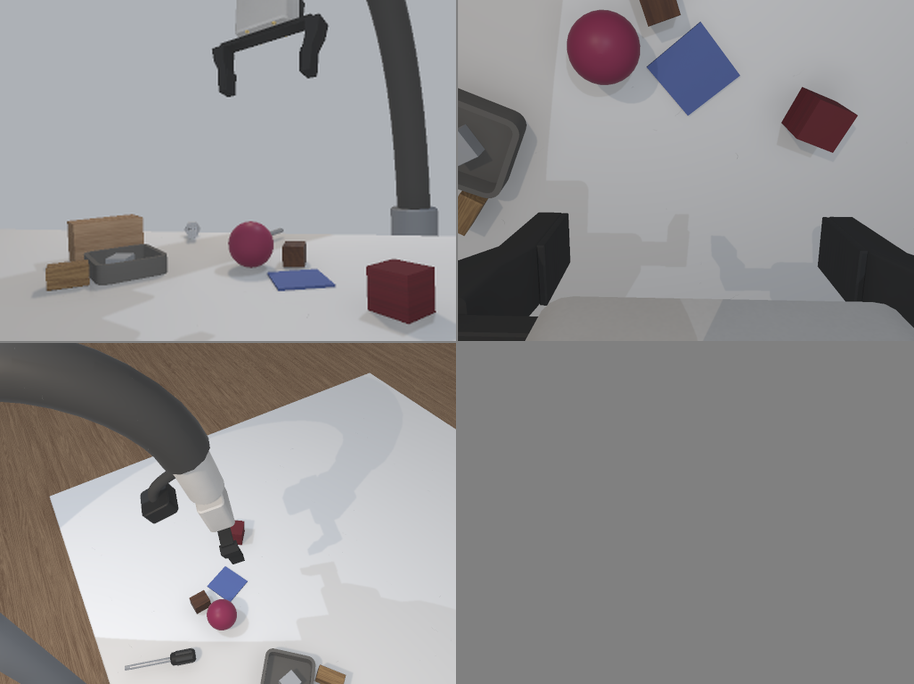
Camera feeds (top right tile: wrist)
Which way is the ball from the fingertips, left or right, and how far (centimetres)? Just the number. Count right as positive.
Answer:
-5.5
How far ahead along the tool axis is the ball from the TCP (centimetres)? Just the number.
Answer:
14.0
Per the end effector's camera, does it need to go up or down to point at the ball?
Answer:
up
